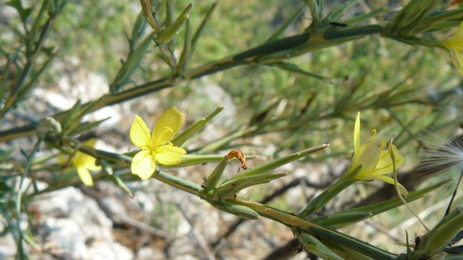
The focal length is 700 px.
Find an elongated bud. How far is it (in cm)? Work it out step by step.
Position in the image: (173, 26)
Opposite edges: (158, 43), (193, 5)
Size in pixels = √((193 − 158)² + (43 − 5)²) = 52 px
Real size ≈ 1.1 cm
Distance from the camera = focal length × real size / size in pixels = 700 × 1.1 / 52 = 14.8 cm
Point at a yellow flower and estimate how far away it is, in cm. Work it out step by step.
Position in the image: (373, 159)
Opposite edges: (354, 123), (403, 194)
Size in pixels = √((403 − 354)² + (194 − 123)²) = 86 px
Real size ≈ 1.7 cm
Distance from the camera = focal length × real size / size in pixels = 700 × 1.7 / 86 = 13.8 cm
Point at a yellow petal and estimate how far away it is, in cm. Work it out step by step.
Position in the image: (357, 137)
Opposite edges: (355, 162), (358, 112)
Size in pixels = √((358 − 355)² + (162 − 112)²) = 50 px
Real size ≈ 1.0 cm
Distance from the camera = focal length × real size / size in pixels = 700 × 1.0 / 50 = 14.0 cm
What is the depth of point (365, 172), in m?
0.143
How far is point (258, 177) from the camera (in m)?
0.137
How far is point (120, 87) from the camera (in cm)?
19.2
